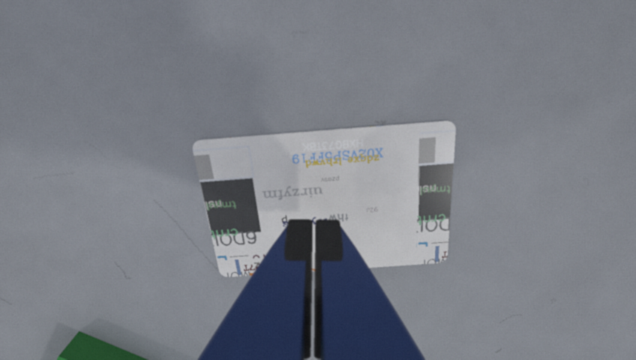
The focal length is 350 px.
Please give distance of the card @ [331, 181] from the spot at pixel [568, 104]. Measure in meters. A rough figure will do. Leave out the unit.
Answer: 0.08
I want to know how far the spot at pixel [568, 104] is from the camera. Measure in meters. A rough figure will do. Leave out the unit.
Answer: 0.11
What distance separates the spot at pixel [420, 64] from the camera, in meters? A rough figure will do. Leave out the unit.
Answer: 0.11
